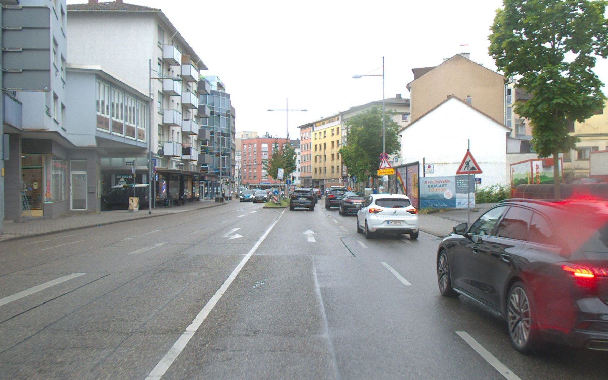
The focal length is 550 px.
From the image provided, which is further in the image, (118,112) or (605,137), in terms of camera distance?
(605,137)

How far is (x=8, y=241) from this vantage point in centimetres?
1915

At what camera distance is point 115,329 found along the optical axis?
20.1 ft

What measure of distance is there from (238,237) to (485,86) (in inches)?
2016

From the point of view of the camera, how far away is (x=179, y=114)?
52410mm

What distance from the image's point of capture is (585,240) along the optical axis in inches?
187

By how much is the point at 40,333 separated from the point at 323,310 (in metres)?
3.25

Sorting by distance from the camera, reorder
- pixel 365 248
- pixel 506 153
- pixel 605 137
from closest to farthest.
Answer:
pixel 365 248 < pixel 506 153 < pixel 605 137

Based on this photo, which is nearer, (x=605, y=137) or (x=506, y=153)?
(x=506, y=153)

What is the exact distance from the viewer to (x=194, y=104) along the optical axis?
59.1 meters

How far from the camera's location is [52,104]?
91.0 ft

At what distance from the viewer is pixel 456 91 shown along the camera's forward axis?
62770 millimetres

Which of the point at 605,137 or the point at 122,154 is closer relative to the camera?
the point at 122,154

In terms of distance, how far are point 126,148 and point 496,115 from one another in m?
39.7

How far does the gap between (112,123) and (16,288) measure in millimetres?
32068

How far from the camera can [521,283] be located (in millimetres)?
5634

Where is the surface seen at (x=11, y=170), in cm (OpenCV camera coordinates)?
(-1315, -83, 2502)

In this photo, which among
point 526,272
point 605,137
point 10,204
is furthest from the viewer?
point 605,137

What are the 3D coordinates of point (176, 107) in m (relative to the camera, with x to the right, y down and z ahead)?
(-12.83, -7.92, 55.83)

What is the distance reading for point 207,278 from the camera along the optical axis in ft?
31.0

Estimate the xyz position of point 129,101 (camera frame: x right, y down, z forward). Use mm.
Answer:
(-13436, -6508, 42722)

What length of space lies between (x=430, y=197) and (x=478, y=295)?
26641 millimetres

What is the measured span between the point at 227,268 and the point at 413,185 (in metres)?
26.3
